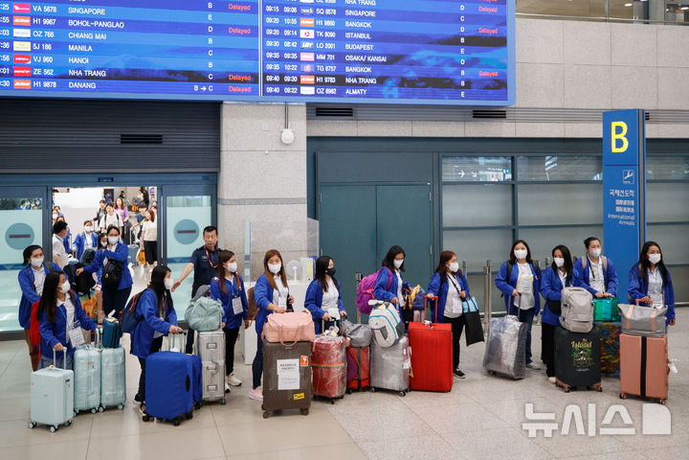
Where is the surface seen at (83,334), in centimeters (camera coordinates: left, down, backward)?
(247, 99, -668)

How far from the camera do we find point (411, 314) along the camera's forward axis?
780 centimetres

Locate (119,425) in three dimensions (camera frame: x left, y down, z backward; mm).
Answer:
(1973, 1705, -6172)

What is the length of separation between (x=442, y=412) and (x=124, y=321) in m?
2.99

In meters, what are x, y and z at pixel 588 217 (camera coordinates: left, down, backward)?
(-4.00, -0.21, -11.52)

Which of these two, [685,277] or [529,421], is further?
[685,277]

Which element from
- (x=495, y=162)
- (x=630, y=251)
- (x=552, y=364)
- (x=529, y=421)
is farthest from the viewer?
(x=495, y=162)

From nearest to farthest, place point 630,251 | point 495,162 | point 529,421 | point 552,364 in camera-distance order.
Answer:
point 529,421, point 552,364, point 630,251, point 495,162

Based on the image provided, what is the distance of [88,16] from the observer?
351 inches

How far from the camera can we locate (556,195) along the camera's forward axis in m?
11.4

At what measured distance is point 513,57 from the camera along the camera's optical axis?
34.3 feet

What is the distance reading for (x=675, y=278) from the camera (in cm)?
1194

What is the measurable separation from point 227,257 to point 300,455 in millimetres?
2326

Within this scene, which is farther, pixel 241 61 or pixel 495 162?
pixel 495 162

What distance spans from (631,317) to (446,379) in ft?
6.17

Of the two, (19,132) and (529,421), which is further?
(19,132)

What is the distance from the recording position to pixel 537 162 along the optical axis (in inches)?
446

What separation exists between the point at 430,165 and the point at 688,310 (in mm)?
5010

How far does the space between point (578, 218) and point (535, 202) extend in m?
0.80

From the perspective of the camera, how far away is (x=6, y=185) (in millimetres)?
9445

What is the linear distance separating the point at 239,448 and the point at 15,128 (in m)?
5.90

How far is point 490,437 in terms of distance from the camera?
19.0ft

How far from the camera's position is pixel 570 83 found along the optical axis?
11141mm
